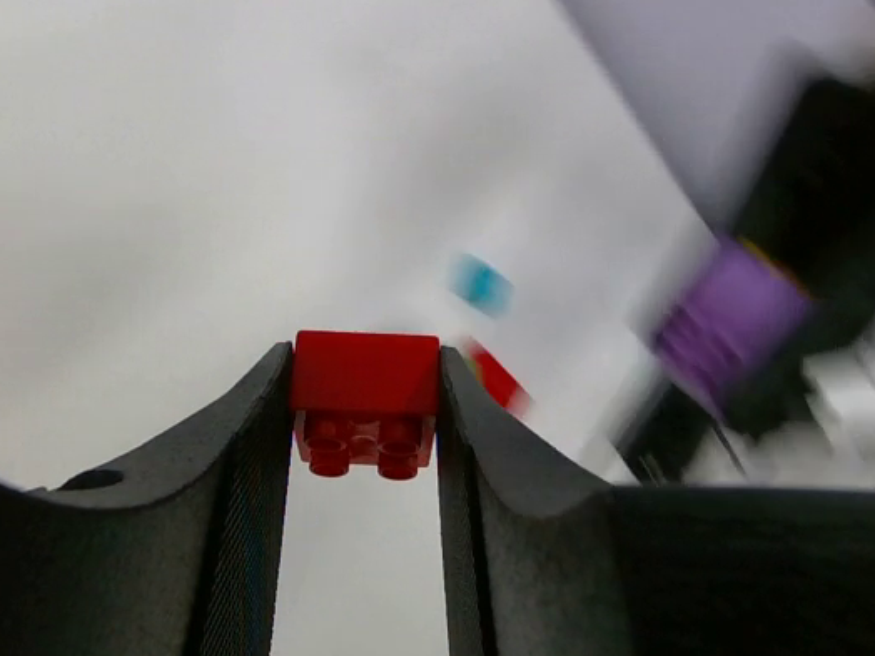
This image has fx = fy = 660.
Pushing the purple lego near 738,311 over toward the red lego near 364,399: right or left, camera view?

left

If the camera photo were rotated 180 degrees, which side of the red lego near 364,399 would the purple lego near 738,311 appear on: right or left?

left

